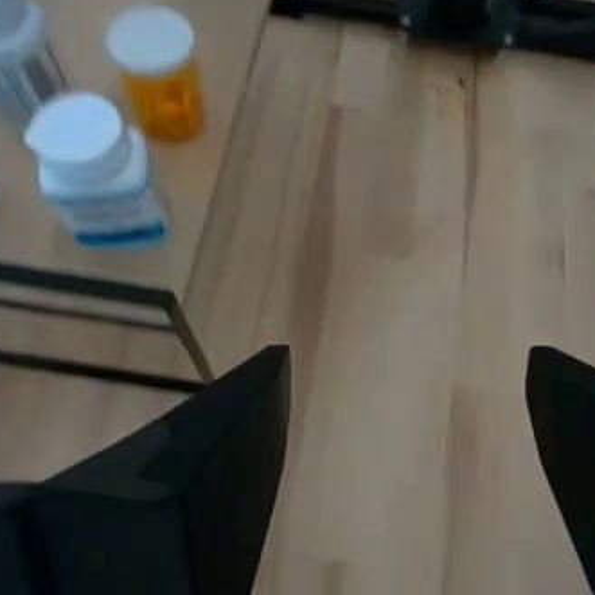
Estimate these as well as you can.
To protect a centred gripper from the white round cap @ 151,31, on which side should a bumper pad go, right or left?
left

To slide the white round cap @ 151,31 toward the centre of the photo, which side of it should you push on, left or right?
left

